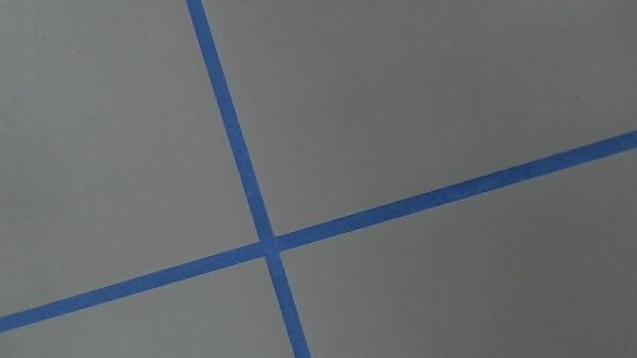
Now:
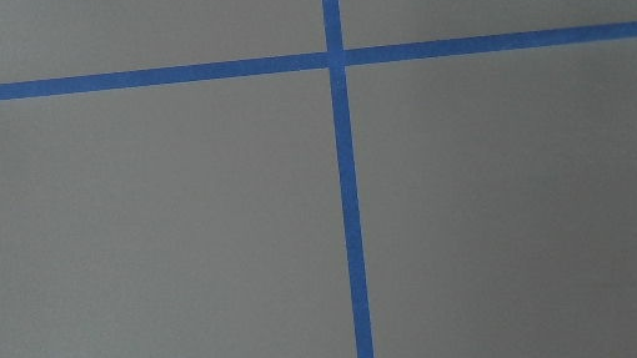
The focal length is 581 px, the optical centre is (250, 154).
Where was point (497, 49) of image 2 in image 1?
[421, 209]
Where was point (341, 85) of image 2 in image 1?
[279, 270]
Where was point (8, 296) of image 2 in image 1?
out of view
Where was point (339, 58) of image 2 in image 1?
[272, 245]
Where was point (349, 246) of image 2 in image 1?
out of view
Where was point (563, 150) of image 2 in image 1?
[511, 296]
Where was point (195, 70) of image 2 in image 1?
[145, 280]
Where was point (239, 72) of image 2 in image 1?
[184, 275]
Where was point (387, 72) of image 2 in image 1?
[320, 251]
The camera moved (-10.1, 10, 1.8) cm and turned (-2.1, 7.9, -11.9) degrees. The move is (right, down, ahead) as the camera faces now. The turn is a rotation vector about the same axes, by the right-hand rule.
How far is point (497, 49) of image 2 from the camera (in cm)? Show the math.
Match in image 1: (421, 209)
Lens distortion: small
With the camera's turn undone = (421, 209) rotated by (2.1, -7.9, 11.9) degrees = (325, 211)
Parallax in x = 325 - 497 = -172 px
Pixels from centre = 325 - 250 = 75 px
Depth = (focal length * move right - pixels from centre * move ahead) / parallax = (581 * (-10.1) - 75 * 1.8) / (-172) = (-5868.1 - 135) / (-172) = -6003.1 / (-172) = 34.9 cm
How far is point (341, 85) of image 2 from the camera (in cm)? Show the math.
Match in image 1: (279, 270)
Lens distortion: small
With the camera's turn undone = (279, 270) rotated by (2.1, -7.9, 11.9) degrees = (177, 244)
Parallax in x = 177 - 341 = -164 px
Pixels from centre = 177 - 250 = -73 px
Depth = (focal length * move right - pixels from centre * move ahead) / parallax = (581 * (-10.1) - (-73) * 1.8) / (-164) = (-5868.1 - (-131.4)) / (-164) = -5736.7 / (-164) = 35.0 cm
